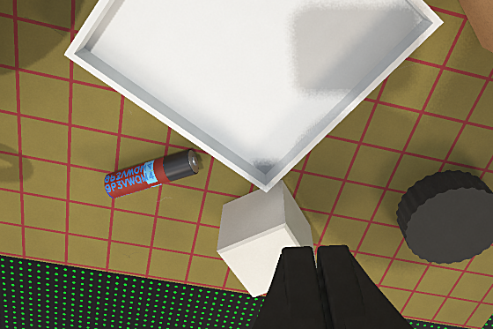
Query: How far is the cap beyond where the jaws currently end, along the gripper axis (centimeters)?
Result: 11.2
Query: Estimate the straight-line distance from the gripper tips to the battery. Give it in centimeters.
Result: 14.5
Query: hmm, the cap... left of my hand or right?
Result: right
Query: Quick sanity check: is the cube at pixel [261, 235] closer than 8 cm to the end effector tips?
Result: No.
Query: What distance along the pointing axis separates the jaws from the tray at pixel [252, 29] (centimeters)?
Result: 12.4
